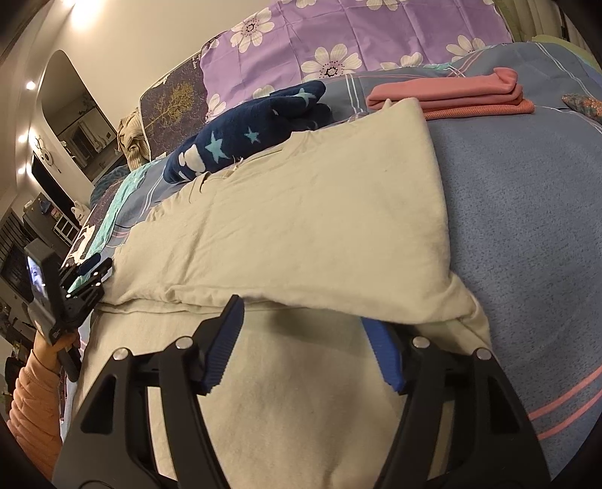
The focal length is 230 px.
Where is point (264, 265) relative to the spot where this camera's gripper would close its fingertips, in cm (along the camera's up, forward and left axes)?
(2.1, 1.0, 2.4)

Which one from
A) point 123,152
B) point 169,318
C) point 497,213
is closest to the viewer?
point 497,213

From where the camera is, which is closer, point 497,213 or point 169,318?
point 497,213

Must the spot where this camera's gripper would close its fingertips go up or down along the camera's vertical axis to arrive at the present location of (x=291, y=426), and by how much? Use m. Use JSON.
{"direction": "down", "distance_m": 0.047}

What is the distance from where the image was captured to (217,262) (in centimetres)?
16.6

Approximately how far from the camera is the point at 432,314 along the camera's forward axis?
3.10 inches

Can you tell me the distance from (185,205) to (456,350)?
327 millimetres

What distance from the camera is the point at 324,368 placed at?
0.093m

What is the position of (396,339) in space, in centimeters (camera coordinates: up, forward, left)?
(-3.7, 7.6, -3.5)

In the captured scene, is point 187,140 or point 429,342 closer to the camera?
point 429,342

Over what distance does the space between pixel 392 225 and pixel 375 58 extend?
0.842 m

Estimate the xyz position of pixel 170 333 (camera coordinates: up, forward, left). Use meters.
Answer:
(-0.073, 0.148, 0.102)

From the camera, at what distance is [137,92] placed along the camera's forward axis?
3.251ft

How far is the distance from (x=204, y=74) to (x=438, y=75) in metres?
1.005

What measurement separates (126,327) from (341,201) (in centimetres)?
24.3

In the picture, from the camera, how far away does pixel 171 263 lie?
0.643 ft

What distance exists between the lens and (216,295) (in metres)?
0.140

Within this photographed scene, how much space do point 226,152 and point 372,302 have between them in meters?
0.350

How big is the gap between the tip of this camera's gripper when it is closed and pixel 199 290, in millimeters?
77

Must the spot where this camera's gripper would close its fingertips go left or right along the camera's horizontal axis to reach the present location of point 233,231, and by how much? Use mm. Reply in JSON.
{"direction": "left", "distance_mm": 57}

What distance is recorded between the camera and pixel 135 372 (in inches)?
2.25

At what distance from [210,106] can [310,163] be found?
97.7 centimetres

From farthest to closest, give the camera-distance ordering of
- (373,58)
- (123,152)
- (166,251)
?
(123,152), (373,58), (166,251)

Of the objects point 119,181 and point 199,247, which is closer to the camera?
point 199,247

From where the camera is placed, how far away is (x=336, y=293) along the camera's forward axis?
0.102 metres

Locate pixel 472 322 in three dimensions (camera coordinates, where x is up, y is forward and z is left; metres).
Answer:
(-0.034, 0.071, -0.069)

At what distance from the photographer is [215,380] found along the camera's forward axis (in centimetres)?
6.7
